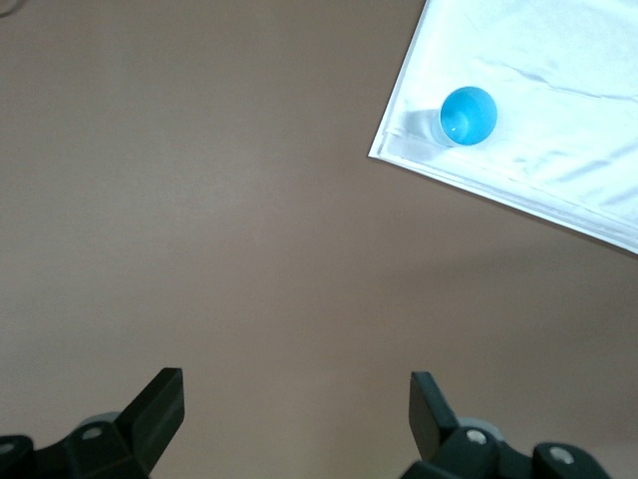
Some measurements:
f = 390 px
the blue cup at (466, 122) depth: 53.8 cm.
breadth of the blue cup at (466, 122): 7.8 cm.
